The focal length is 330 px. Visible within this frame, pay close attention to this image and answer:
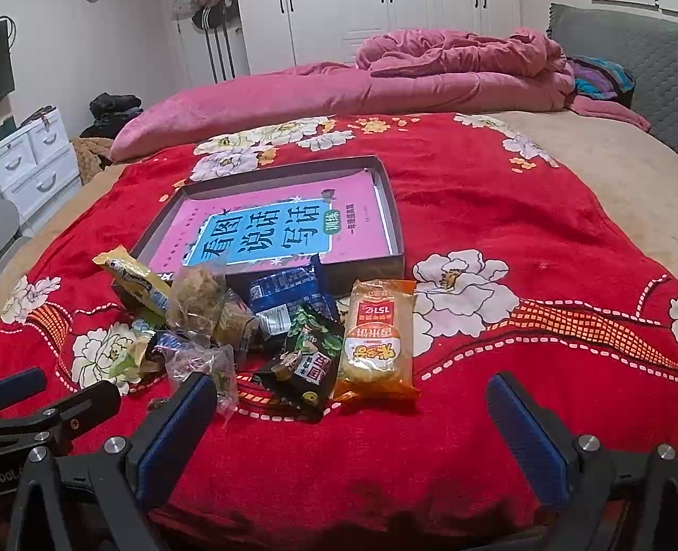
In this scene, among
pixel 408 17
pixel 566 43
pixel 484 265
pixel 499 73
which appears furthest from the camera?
pixel 408 17

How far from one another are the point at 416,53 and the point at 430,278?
3.167 ft

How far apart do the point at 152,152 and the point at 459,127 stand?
804 millimetres

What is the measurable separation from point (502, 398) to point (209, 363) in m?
0.18

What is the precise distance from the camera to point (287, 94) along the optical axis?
724mm

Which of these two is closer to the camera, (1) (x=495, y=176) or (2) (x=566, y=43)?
(1) (x=495, y=176)

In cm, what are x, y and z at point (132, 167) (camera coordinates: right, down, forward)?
(-47.1, -24.6, 59.6)

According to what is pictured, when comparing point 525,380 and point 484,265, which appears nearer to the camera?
point 525,380

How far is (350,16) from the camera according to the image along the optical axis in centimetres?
199.3

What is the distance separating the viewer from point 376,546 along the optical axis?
0.14m

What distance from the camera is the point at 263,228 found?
14.72 inches

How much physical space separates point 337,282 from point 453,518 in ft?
0.67

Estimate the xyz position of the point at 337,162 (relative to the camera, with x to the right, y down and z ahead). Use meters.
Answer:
(-0.003, -0.159, 0.436)

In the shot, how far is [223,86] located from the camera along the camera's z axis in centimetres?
77.0

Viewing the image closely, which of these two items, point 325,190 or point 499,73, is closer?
point 325,190

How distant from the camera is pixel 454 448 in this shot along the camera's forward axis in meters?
0.17

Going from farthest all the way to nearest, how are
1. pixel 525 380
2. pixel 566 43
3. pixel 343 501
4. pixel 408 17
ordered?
pixel 408 17
pixel 566 43
pixel 525 380
pixel 343 501

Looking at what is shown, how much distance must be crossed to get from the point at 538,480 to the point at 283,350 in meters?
0.18

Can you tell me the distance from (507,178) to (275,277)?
1.097 ft

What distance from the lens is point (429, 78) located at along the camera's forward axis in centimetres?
71.4

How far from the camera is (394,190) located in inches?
15.88

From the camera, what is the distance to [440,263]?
28.2cm

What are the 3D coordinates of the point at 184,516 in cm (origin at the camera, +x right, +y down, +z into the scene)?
(-11.0, 16.6, 15.9)
